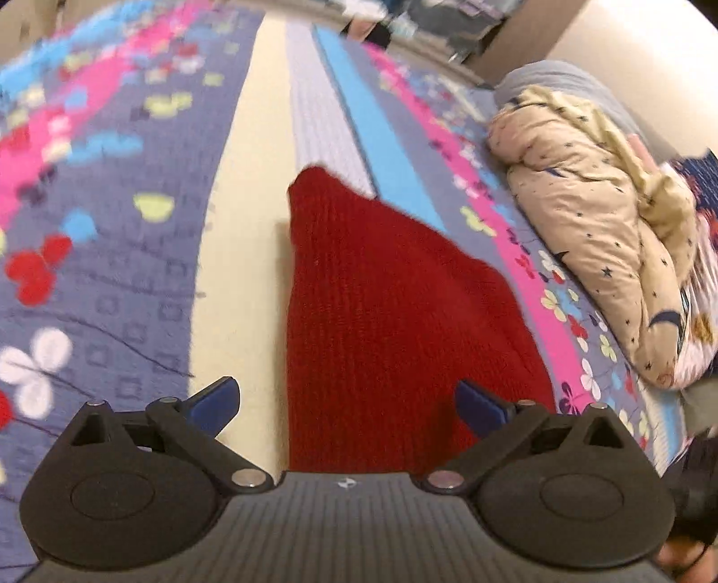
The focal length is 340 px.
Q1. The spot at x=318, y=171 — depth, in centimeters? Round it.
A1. 28 centimeters

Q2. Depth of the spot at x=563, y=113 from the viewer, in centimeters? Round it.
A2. 56 centimeters

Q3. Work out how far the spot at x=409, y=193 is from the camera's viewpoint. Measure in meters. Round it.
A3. 0.48 meters

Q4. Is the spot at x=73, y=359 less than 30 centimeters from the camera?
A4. Yes

